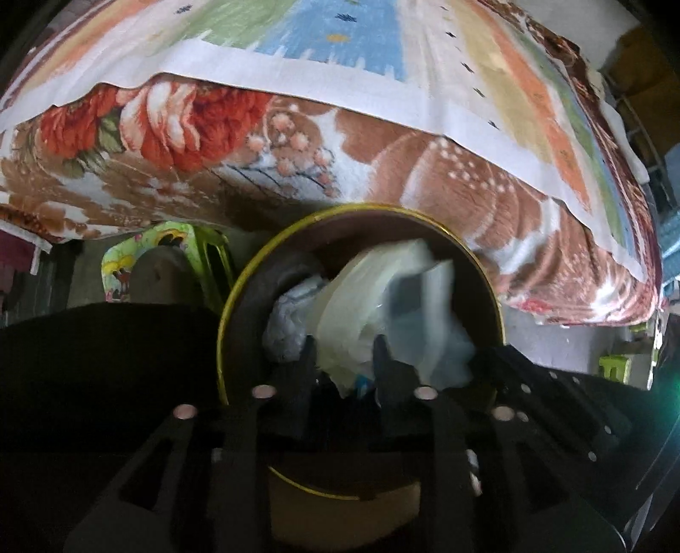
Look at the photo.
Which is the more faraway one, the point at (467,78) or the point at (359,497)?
The point at (467,78).
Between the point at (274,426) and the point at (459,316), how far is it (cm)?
Approx. 24.0 cm.
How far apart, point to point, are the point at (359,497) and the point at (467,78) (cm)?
Approx. 40.2 cm.
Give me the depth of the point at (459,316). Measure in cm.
Approx. 25.7 cm.
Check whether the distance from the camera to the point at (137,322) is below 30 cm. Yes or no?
Yes.
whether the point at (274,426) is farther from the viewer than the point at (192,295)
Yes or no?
No.
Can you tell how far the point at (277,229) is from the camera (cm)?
Approx. 22.8 cm.
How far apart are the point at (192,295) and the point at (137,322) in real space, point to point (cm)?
Approx. 19.9 cm.
